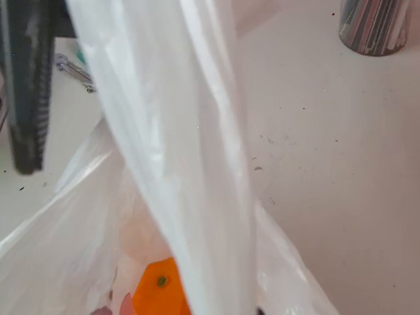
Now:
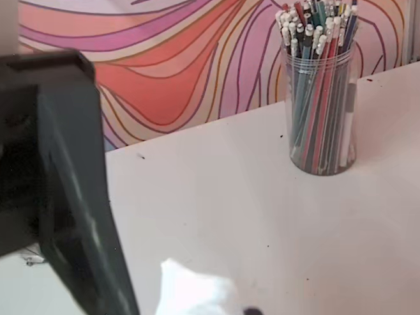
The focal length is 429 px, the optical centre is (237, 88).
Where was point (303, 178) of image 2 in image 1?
[348, 55]
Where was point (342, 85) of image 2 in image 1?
out of view
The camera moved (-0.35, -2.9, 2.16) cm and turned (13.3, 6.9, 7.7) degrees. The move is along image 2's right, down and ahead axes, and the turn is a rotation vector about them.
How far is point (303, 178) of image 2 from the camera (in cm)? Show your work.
Match in image 1: (348, 55)
Lens distortion: small, but non-square pixels can throw off triangulation
Depth by eye ≈ 52.3 cm
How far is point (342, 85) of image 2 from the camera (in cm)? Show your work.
Match in image 1: out of view, so can't triangulate
Depth by eye ≈ 47.2 cm
